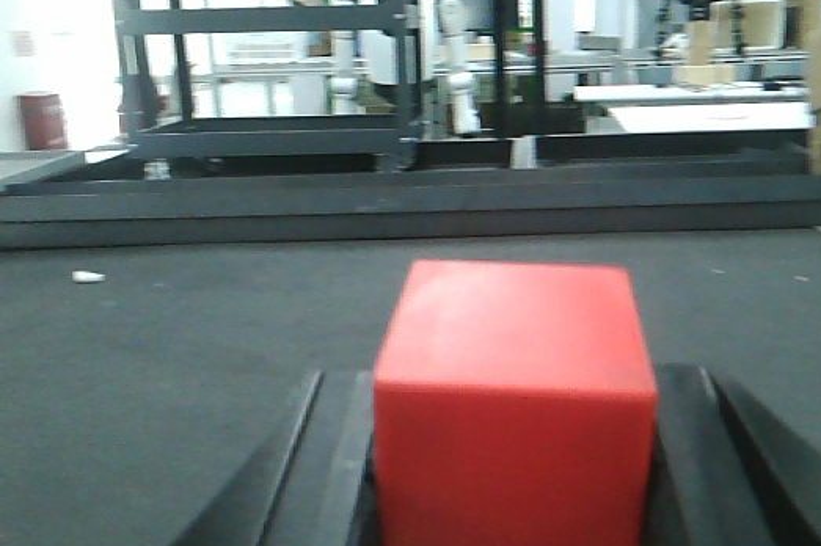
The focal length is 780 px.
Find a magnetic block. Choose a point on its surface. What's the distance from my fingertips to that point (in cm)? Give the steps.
Where the fingertips would meet: pixel (502, 402), depth ~ 12.0 cm
Magnetic block: pixel (514, 386), depth ~ 8.6 cm
Ahead = object depth - fingertip depth = 8.6 - 12.0 = -3.4 cm
Right of the fingertips ~ 0.1 cm
Down from the fingertips ~ -1.0 cm
Total distance = sqrt(ahead**2 + right**2 + down**2) = sqrt((-3.4)**2 + 0.1**2 + (-1.0)**2) = 3.5 cm
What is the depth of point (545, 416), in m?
0.087
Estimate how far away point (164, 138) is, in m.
1.851
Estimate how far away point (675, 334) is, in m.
0.792
